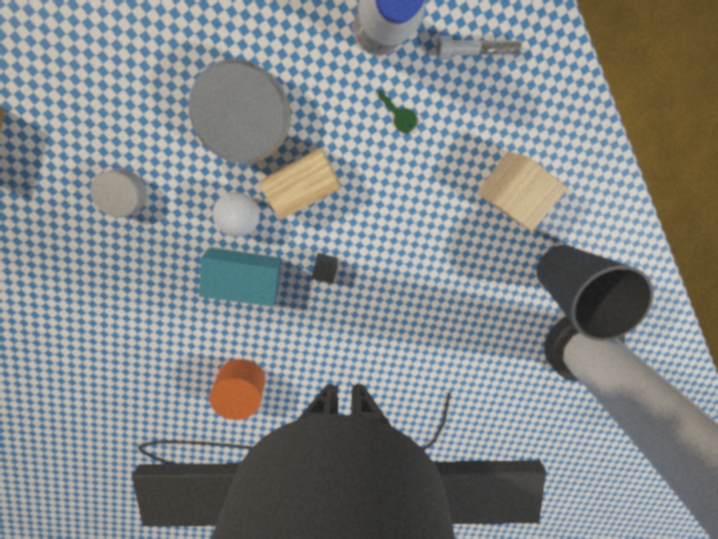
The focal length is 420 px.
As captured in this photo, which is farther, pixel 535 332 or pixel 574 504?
pixel 574 504

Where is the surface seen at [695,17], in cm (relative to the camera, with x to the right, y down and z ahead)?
(90.3, -67.7, 113.2)

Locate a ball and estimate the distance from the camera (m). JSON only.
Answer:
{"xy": [236, 215], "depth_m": 0.385}

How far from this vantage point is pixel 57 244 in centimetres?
42.5

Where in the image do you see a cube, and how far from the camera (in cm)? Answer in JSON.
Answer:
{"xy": [324, 268], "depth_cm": 43.0}

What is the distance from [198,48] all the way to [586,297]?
453mm

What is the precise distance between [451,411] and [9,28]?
59.3 cm

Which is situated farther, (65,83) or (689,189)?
(689,189)

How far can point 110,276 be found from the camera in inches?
17.37

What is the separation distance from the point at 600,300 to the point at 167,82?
0.472 meters

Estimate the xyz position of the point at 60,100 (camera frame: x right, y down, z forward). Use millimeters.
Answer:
(-269, -152, 378)

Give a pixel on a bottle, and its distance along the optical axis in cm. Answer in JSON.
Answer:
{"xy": [386, 24], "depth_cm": 28.0}

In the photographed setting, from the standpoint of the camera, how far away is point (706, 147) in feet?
4.145

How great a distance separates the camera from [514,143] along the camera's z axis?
0.420m

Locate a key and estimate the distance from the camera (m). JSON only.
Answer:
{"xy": [399, 115], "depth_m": 0.400}

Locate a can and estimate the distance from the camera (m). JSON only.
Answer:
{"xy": [239, 110], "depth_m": 0.359}

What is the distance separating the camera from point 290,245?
442mm

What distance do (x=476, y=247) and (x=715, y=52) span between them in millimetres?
1256

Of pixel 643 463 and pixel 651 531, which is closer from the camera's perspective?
pixel 643 463

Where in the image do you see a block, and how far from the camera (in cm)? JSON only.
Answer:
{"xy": [239, 276], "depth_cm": 41.6}

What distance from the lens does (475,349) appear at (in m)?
0.505

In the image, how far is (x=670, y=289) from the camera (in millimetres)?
493

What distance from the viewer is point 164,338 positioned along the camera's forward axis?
472 millimetres
